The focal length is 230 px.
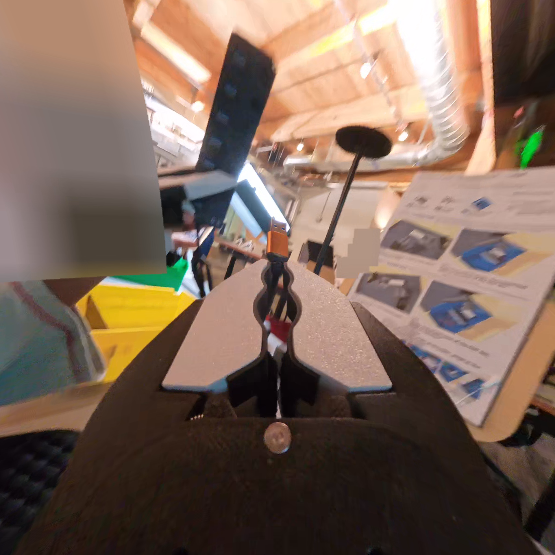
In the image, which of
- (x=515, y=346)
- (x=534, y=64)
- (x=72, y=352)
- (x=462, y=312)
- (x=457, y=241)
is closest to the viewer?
(x=72, y=352)

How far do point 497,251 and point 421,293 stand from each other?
0.435ft

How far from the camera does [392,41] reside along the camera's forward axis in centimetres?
245.0

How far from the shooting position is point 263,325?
0.284 ft

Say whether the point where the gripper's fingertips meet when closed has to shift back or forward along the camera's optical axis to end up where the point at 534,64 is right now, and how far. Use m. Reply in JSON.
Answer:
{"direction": "forward", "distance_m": 1.784}

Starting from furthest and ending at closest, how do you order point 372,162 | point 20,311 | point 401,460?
point 372,162 > point 20,311 > point 401,460

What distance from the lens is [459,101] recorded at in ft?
6.676

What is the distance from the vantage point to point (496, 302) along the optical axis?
36.7 centimetres

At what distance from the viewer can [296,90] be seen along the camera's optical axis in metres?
3.673

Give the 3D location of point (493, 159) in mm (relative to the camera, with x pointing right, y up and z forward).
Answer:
(1974, 1076, 2127)

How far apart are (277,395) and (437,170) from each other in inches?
197.37

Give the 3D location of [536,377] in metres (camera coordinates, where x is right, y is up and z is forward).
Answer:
(0.351, -0.135, 0.315)

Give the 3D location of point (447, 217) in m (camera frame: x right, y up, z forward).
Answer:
(0.343, 0.121, 0.469)

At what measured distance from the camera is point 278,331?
211.0 centimetres

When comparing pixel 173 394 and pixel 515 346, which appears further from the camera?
pixel 515 346

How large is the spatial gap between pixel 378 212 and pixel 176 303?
5.117m

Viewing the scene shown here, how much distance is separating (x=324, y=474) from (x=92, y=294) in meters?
0.615

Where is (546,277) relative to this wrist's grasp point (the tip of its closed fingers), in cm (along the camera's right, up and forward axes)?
(39.7, -0.8, 19.9)

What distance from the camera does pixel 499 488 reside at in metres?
1.520

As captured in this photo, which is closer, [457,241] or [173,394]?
[173,394]

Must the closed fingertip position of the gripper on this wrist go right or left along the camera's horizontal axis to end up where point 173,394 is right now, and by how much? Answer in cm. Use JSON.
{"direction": "left", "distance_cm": 2.7}

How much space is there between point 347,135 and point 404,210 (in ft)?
4.464

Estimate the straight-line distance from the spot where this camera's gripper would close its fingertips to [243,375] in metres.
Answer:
0.086

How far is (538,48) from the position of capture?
1873 millimetres

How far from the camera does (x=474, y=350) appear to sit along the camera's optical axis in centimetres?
36.1

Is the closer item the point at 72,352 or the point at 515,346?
the point at 72,352

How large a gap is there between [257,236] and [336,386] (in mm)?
999
